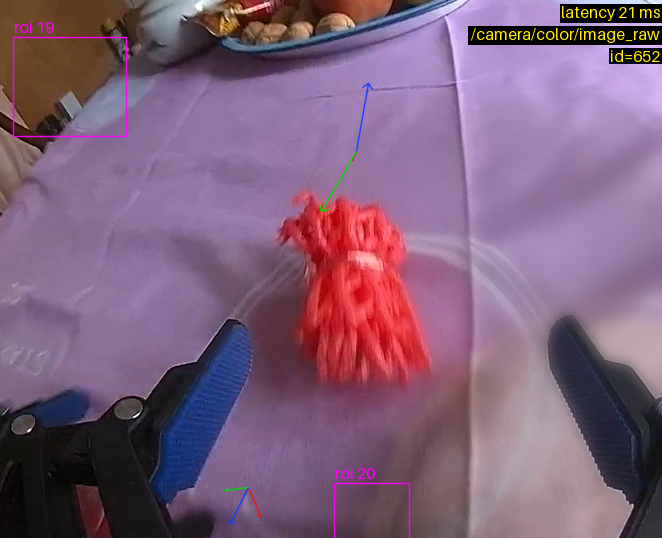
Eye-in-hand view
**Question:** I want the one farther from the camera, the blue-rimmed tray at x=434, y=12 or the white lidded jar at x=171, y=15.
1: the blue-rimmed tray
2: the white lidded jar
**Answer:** 2: the white lidded jar

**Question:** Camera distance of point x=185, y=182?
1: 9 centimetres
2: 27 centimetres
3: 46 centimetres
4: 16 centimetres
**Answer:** 2: 27 centimetres

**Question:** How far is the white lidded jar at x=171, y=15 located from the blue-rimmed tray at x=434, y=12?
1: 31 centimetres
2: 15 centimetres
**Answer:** 1: 31 centimetres

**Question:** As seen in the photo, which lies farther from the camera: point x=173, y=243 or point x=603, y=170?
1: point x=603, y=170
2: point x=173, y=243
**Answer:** 2: point x=173, y=243

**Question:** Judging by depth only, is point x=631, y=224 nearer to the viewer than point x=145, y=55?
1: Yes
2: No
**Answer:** 1: Yes

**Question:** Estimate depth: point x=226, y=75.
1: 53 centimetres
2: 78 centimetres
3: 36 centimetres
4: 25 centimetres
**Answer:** 3: 36 centimetres

